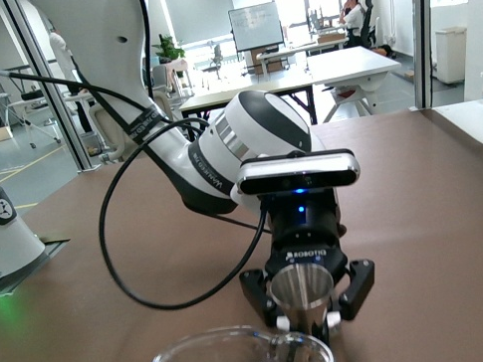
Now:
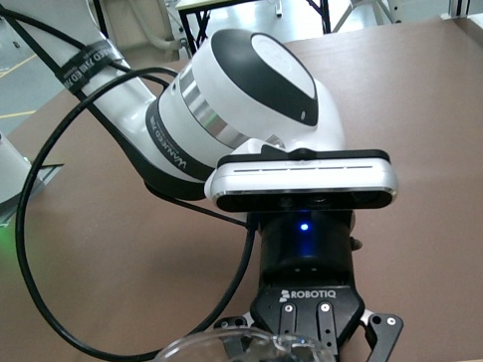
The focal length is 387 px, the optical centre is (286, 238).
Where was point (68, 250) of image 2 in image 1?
[68, 313]
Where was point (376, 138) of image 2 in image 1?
[355, 207]
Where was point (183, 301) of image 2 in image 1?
hidden
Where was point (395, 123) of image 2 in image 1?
[371, 194]
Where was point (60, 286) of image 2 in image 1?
[58, 346]
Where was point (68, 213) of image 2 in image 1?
[70, 281]
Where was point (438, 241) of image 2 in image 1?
[410, 289]
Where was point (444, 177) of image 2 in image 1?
[415, 236]
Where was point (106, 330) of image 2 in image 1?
out of view
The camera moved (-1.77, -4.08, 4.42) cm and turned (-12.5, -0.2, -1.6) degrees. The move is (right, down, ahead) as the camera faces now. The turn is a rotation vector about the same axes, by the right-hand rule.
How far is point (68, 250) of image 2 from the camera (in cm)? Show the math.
Same point in image 1: (68, 313)
Lens distortion: small
Without the rotation = (68, 313) rotated by (12.5, 0.2, 1.6) degrees = (72, 222)
Disparity in y = 222 − 250 = -28 px
Pixels from centre = 222 − 238 = -16 px
Depth = (focal length × move down − pixels from centre × move ahead) ÷ disparity = (387 × (-4.08) − (-16) × 4.42) ÷ (-28) = (-1578.96 − (-70.72)) ÷ (-28) = -1508.24 ÷ (-28) = 53.9 cm
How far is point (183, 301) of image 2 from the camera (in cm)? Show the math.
Same point in image 1: hidden, so can't triangulate
Depth ≈ 44.1 cm
